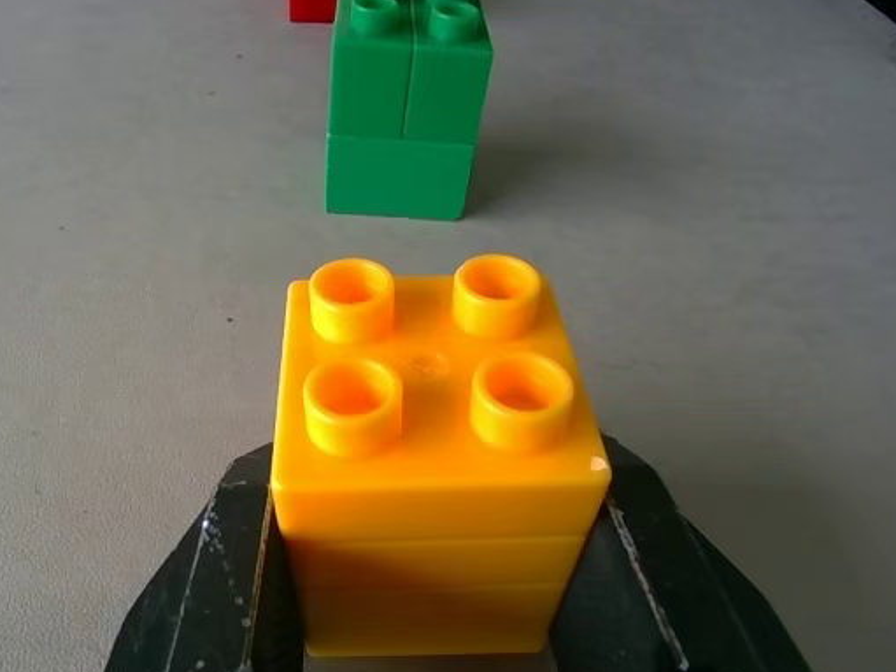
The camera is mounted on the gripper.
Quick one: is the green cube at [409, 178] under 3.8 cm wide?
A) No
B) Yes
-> B
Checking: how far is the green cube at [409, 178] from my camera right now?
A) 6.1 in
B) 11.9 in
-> A
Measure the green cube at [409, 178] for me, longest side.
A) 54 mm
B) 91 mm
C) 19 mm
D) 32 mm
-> D
